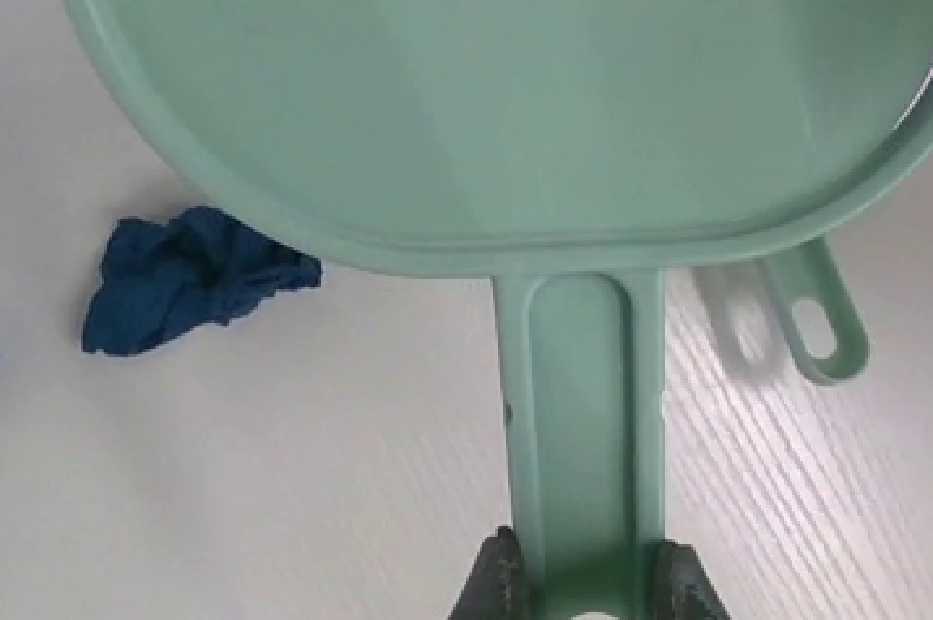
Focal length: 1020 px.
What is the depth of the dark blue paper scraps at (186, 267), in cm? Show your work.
Physical size ≈ 3.8 cm
Opposite edges: (170, 219), (207, 325)
Apparent size = √((207 - 170)² + (325 - 219)²) = 112 px
Depth = focal length × physical size / apparent size = 1020 × 3.8 / 112 = 34.6 cm
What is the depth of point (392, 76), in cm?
12.6
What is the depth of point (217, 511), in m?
0.361
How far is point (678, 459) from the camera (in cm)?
40.0
